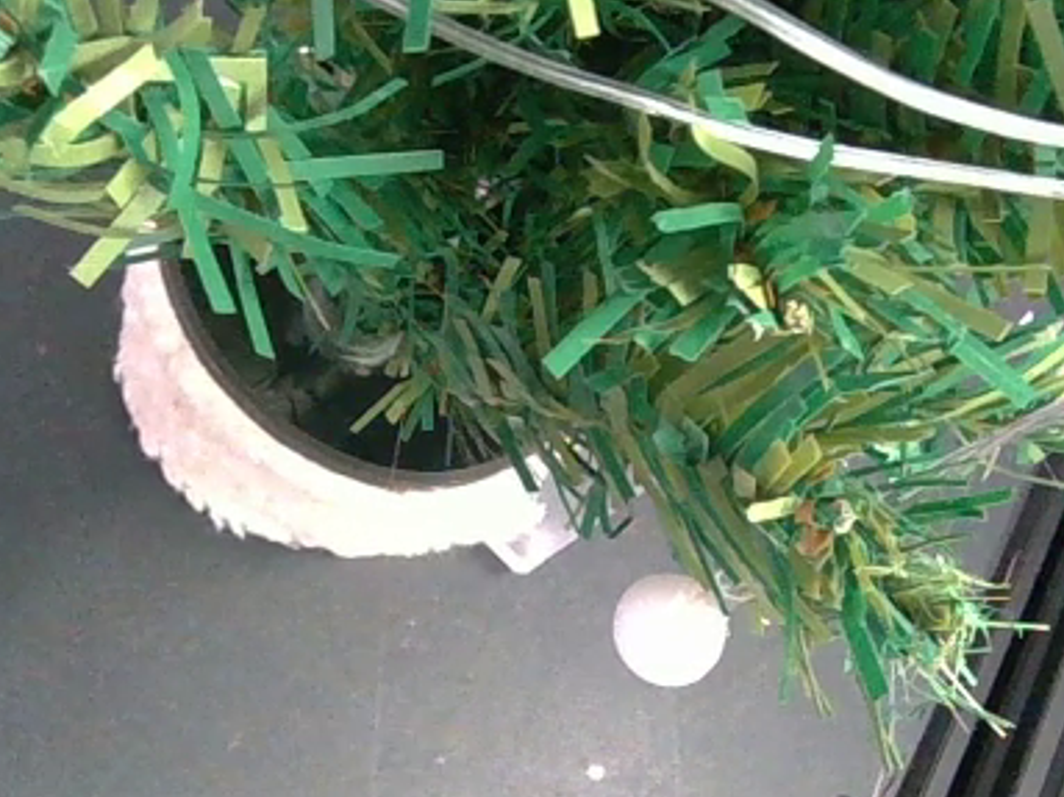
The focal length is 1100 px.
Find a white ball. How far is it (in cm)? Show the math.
Location: (668, 617)
Edges: (670, 576), (670, 687)
Size in the image = 687 - 576 = 111 px
Actual size: about 3.0 cm
Depth = focal length * actual size / size in the image = 1100 * 3.0 / 111 = 29.7 cm
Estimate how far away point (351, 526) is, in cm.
23.3
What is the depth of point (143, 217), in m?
0.09
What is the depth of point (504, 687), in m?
0.28
